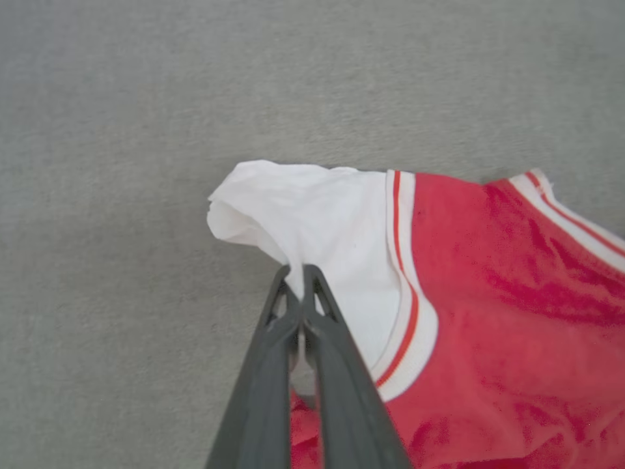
In the actual world, pixel x=176, y=239 is how far from pixel x=206, y=433? Use a full sentence.

distance from pixel x=176, y=239 to pixel x=206, y=433 is roughly 123 mm

How far off is pixel x=391, y=42 from whoever took this picture? Use a full sentence.

The depth at pixel x=391, y=42 is 228 mm.

Find the depth of pixel x=176, y=239. Use a full sentence.

Measured from the camera, pixel x=176, y=239 is 201 mm away.

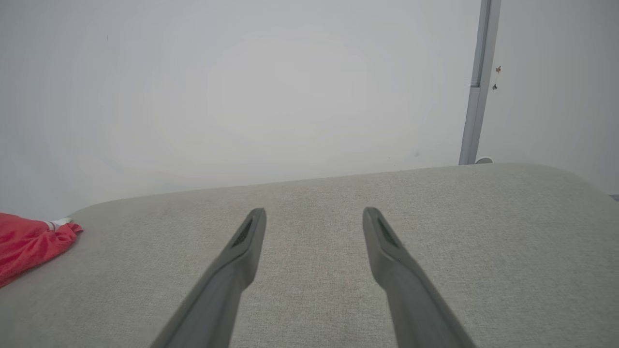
In the actual world, pixel x=548, y=32 is how far from pixel x=95, y=259? Use a full sentence.

distance from pixel x=548, y=32 to pixel x=95, y=259 is roughly 968 mm

How far off is pixel x=419, y=112 from whoever took this picture? Use a full sentence.

The depth at pixel x=419, y=112 is 549 mm.

Find the depth of pixel x=547, y=120. Use a full sentence.

Measured from the camera, pixel x=547, y=120 is 582 mm away.

